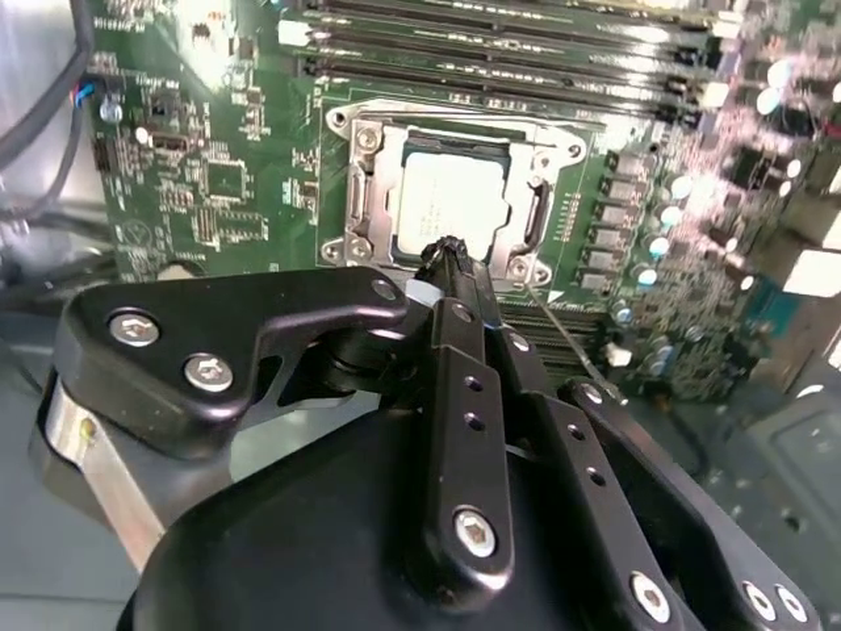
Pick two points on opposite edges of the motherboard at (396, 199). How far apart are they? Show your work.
True size ≈ 29.5 cm
Edges: (107, 199), (832, 199)
Size in pixels = 832 - 107 = 725 px
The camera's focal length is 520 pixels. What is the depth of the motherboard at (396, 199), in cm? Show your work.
Depth = focal length * true size / size in pixels = 520 * 29.5 / 725 = 21.2 cm
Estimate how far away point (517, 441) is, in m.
0.103
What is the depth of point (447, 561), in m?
0.059
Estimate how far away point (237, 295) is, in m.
0.089
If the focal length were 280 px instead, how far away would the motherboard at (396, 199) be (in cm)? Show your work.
Depth = focal length * true size / size in pixels = 280 * 29.5 / 725 = 11.4 cm
